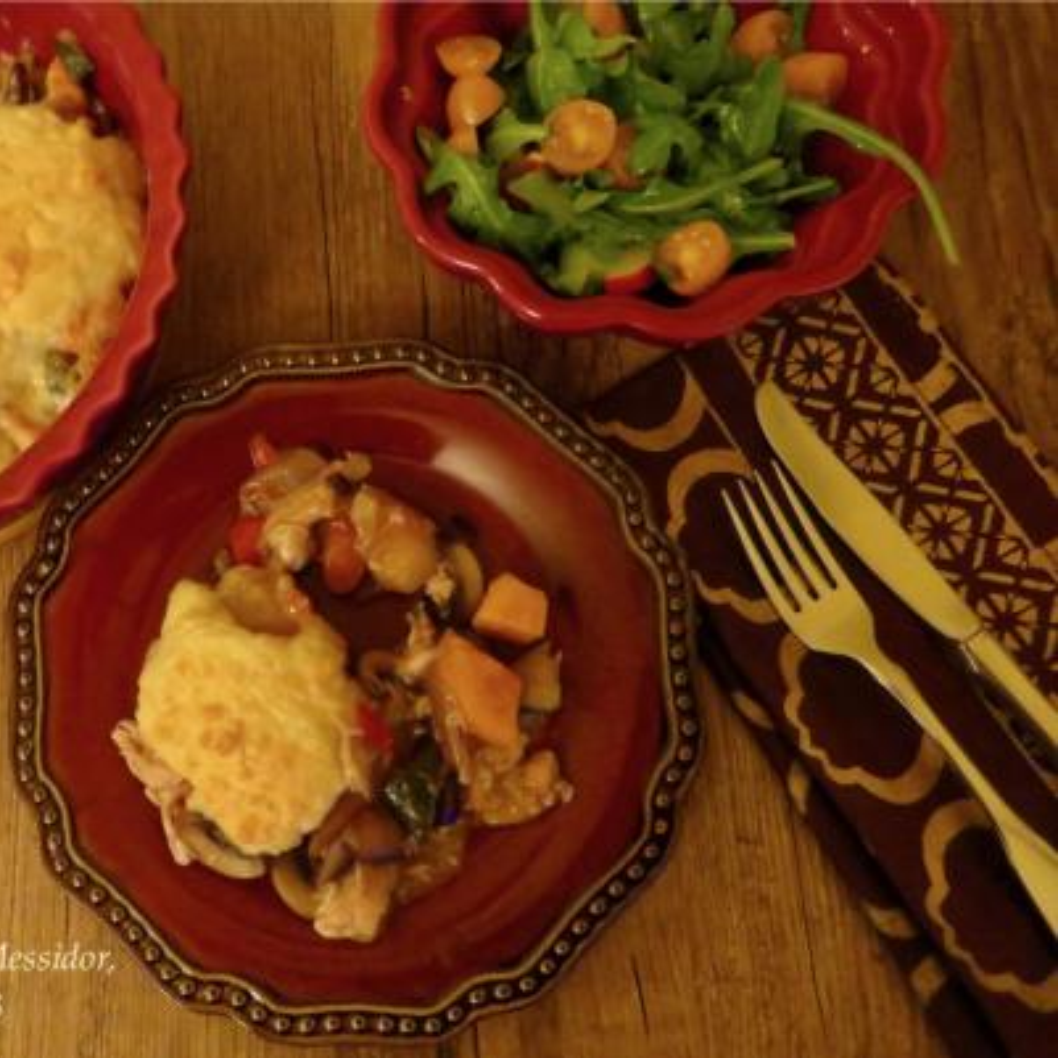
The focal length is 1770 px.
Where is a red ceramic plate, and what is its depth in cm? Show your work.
Location: (521, 529)
Endpoints: (172, 391), (542, 988)
Apparent size = √((542 − 172)² + (988 − 391)²) = 702 px
Real size ≈ 22.4 cm
Depth = focal length × real size ÷ apparent size = 1770 × 22.4 ÷ 702 = 56.5 cm
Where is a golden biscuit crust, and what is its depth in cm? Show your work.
Location: (249, 718)
Endpoints: (172, 592), (315, 827)
Apparent size = √((315 − 172)² + (827 − 592)²) = 275 px
Real size ≈ 8.5 cm
Depth = focal length × real size ÷ apparent size = 1770 × 8.5 ÷ 275 = 54.7 cm
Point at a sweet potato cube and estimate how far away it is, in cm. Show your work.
Location: (476, 689)
Endpoints: (441, 637), (515, 742)
Apparent size = √((515 − 441)² + (742 − 637)²) = 128 px
Real size ≈ 4.0 cm
Depth = focal length × real size ÷ apparent size = 1770 × 4.0 ÷ 128 = 55.3 cm
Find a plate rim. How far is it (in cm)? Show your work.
Location: (573, 916)
Endpoints: (262, 346), (452, 1032)
Apparent size = √((452 − 262)² + (1032 − 346)²) = 712 px
Real size ≈ 22.2 cm
Depth = focal length × real size ÷ apparent size = 1770 × 22.2 ÷ 712 = 55.2 cm
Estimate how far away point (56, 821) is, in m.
0.549
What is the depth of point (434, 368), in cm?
57.8
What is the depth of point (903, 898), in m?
0.546
